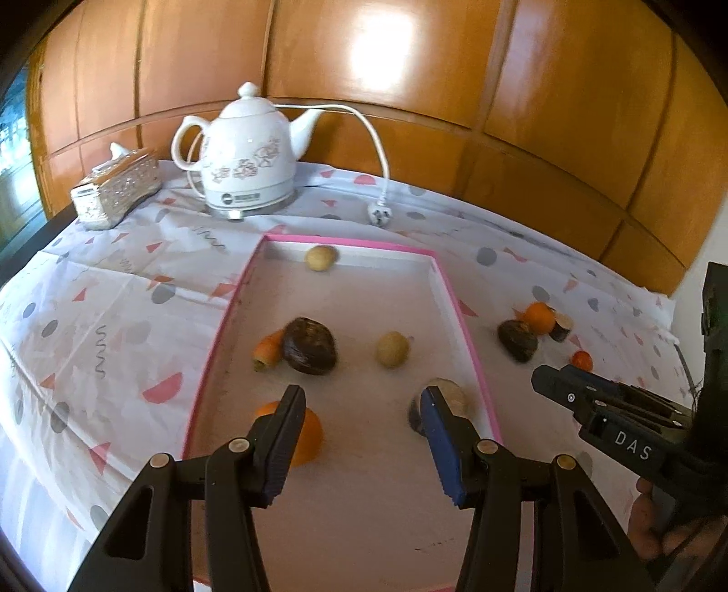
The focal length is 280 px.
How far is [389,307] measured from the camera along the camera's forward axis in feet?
0.856

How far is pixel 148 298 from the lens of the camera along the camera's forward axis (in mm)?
228

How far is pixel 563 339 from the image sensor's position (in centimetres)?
28.1

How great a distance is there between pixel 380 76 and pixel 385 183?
0.693 ft

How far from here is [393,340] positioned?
206mm

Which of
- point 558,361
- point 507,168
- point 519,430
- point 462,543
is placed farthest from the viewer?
point 507,168

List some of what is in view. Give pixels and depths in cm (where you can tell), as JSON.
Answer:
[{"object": "small yellow-green fruit", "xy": [392, 349], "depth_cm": 20.4}, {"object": "tissue box", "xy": [116, 191]}, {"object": "tan fruit", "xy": [321, 258], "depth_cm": 27.2}, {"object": "dark brown fruit", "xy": [310, 345], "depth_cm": 18.2}, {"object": "pink-rimmed tray", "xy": [463, 318]}, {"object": "white kettle", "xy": [248, 159], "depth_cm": 29.9}]

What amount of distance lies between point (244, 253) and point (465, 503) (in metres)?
0.308

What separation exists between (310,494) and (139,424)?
13.4 cm

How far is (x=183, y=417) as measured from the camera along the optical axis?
159mm

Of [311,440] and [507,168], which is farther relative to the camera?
[507,168]

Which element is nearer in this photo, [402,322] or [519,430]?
[519,430]

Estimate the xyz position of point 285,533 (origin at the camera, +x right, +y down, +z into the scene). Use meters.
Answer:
(-0.044, 0.125, 0.121)

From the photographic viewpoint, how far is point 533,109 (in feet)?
0.997

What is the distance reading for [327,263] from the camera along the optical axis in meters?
0.277

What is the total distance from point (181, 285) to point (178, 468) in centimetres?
23.6

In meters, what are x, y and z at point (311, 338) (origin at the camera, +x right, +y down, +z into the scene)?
(-0.034, 0.015, 0.186)

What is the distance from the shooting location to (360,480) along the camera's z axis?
0.497 ft
